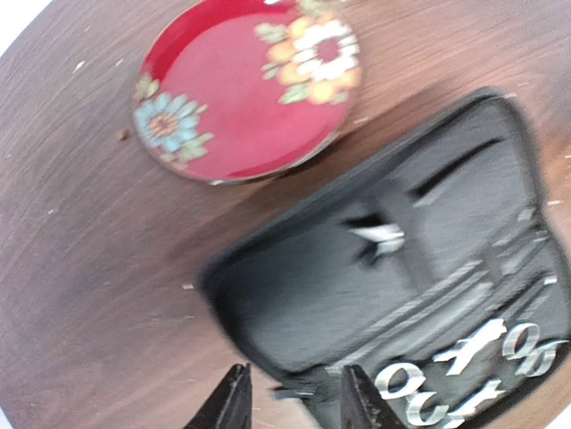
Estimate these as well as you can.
distance from the red flowered saucer at (242, 89) to the point at (456, 109) is roughly 137 mm
The distance from the camera to the red flowered saucer at (242, 89) is 189 mm.
Measured from the camera, the point at (480, 377) is 162 mm away.
The real-world distance between the case at (357, 278) and the point at (249, 164) is approximately 92 mm.
Of the two, the point at (145, 251) and the point at (456, 109), the one nearest the camera is the point at (456, 109).
Judging by eye, the point at (169, 349) is 191 mm from the camera.
